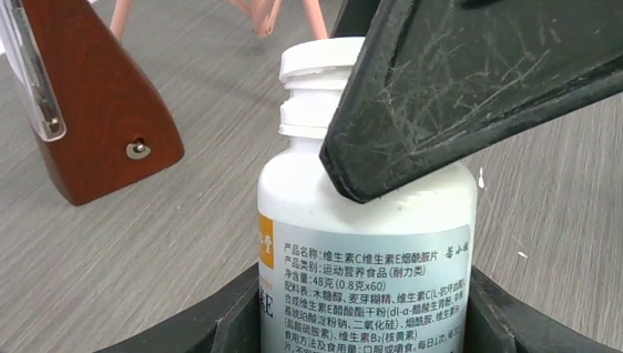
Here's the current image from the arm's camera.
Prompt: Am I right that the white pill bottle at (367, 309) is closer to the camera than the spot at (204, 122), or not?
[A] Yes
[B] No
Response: [A]

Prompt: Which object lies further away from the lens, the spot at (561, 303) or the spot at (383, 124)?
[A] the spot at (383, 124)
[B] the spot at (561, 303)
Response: [B]

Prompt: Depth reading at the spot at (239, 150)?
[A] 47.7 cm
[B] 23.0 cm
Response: [A]

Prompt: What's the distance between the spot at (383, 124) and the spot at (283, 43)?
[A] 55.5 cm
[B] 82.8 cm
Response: [A]

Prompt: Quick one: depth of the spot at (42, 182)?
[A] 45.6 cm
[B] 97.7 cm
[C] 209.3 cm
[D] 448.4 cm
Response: [A]

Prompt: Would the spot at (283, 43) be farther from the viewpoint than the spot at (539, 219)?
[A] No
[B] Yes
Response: [B]

